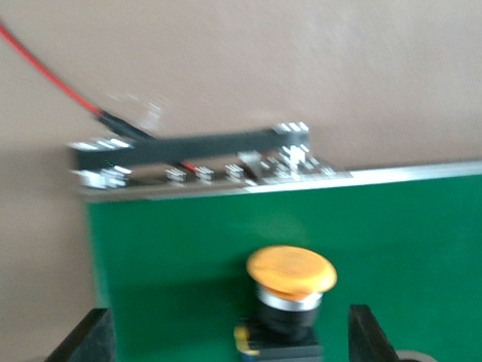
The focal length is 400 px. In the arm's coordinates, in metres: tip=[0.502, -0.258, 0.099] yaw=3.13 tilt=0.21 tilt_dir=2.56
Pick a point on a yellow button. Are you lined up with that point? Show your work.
Yellow button: pixel (292, 273)
Spot straight below the gripper: (224, 273)
Gap right in the picture ≈ 0.031 m
Gap up in the picture ≈ 0.004 m
Picture right, in the arm's axes = (cos(yaw), sin(yaw)) = (cos(3.13), sin(3.13)) = (-1.000, 0.012)
Picture up, in the arm's axes = (-sin(yaw), cos(yaw)) = (-0.012, -1.000)
Move = gap right · picture right + gap up · picture up = 0.031 · (-1.000, 0.012) + 0.004 · (-0.012, -1.000) = (-0.031, -0.004) m
Target = tip + move = (0.502, -0.258) + (-0.031, -0.004) = (0.471, -0.262) m
Length of the move = √((-0.031)² + (-0.004)²) = 0.031 m
Lined up (within 0.02 m)? 0.031 ≥ 0.02, so no
